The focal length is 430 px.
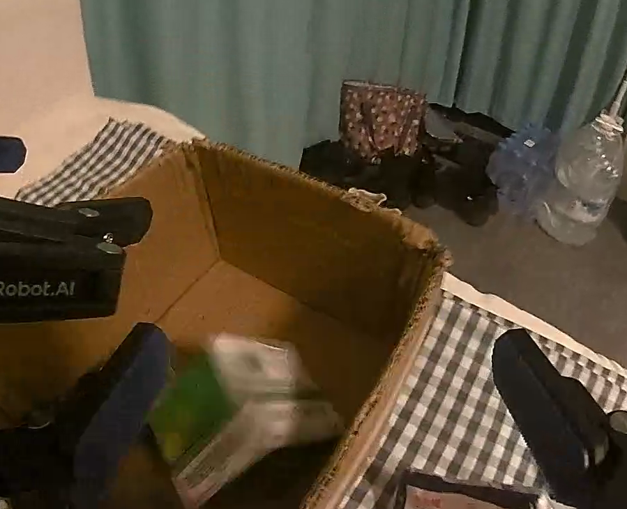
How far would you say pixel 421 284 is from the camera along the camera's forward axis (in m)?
0.246

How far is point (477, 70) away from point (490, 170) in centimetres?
59.3

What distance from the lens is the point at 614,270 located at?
117.7cm

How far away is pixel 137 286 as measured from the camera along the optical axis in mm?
299

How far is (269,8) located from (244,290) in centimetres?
75.5

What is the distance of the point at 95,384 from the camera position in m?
0.079

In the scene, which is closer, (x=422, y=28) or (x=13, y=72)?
(x=13, y=72)

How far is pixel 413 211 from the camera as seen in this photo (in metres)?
1.331

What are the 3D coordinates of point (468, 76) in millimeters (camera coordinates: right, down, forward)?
(674, -767, 1672)

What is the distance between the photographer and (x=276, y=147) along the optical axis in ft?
3.663

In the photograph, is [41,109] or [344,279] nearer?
[344,279]

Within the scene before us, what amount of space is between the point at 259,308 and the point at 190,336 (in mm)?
59

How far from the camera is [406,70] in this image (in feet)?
5.116

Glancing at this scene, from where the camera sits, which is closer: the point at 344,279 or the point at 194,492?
the point at 194,492

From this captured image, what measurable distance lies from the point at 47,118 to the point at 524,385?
662 mm

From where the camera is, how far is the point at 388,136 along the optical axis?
4.777 ft

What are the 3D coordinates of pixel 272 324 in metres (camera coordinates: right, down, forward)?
(-0.032, 0.055, 0.332)

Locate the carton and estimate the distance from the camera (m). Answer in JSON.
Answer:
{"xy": [243, 411], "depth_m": 0.228}
